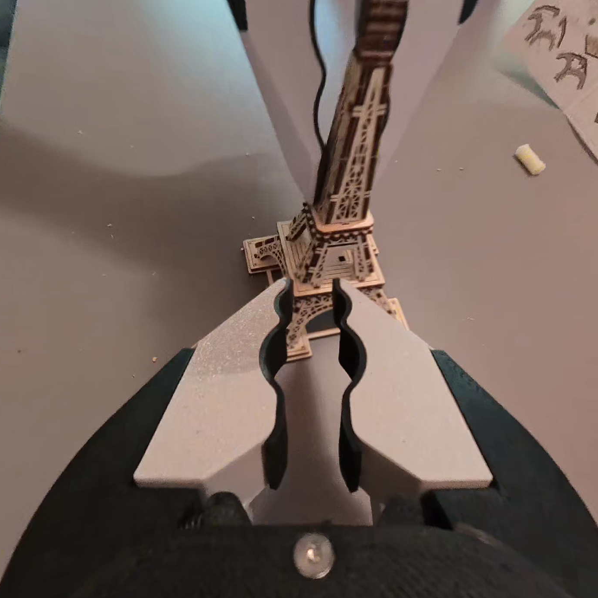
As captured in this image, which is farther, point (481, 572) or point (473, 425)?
point (473, 425)

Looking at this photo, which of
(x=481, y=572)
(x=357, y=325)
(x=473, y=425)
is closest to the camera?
(x=481, y=572)

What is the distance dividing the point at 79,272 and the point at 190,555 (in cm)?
20.7

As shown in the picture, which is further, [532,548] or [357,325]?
[357,325]

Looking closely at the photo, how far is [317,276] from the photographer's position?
6.53 inches

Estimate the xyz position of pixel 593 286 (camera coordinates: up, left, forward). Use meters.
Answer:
(0.007, -0.194, 0.222)

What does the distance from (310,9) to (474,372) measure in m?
0.18

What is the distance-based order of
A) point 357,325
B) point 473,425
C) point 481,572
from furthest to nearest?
1. point 357,325
2. point 473,425
3. point 481,572

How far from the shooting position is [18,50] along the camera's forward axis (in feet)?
1.05

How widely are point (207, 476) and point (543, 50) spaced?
42.3 cm

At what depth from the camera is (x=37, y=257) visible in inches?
8.55

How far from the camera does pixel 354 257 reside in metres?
0.16

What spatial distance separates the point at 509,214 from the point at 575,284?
6.6 cm

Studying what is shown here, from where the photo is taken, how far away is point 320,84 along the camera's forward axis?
117mm

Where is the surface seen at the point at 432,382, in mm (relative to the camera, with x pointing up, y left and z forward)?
(-20, -32, 81)

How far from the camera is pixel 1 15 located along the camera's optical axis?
5.649ft

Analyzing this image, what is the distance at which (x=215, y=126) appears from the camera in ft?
0.93

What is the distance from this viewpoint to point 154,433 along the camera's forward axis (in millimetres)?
71

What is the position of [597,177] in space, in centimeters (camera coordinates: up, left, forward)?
(9.6, -24.0, 27.3)

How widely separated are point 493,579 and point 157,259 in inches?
8.57

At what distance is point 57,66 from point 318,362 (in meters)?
0.34

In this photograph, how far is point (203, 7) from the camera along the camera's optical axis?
1.215 ft

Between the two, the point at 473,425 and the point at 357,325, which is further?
the point at 357,325
